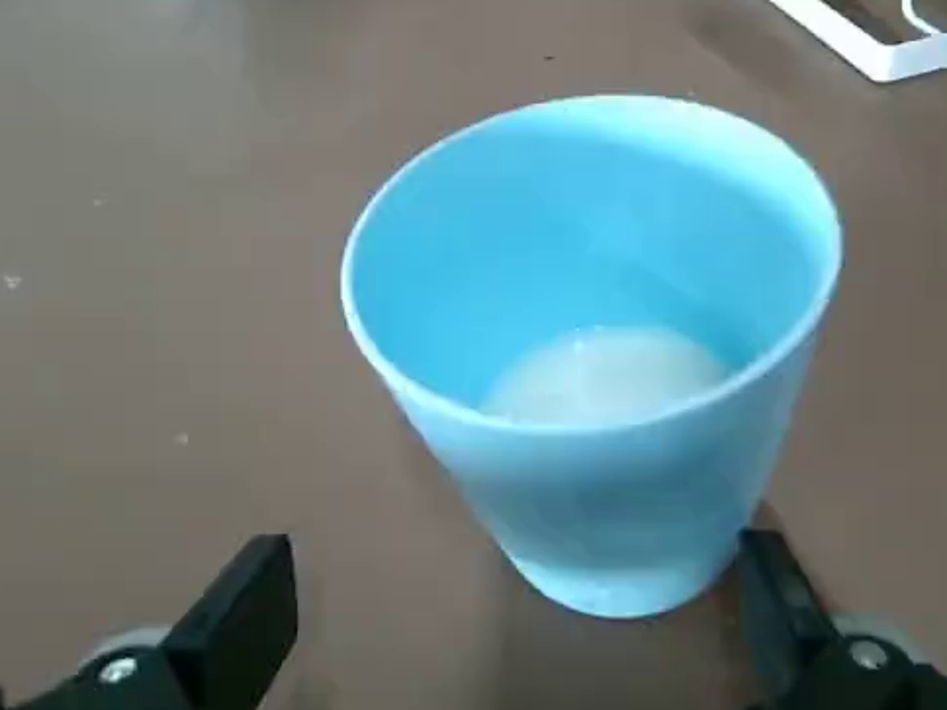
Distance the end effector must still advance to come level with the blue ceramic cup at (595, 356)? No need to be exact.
roughly 2 cm

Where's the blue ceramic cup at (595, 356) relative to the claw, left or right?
right

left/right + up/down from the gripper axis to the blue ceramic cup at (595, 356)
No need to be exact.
right: 2 cm / up: 3 cm

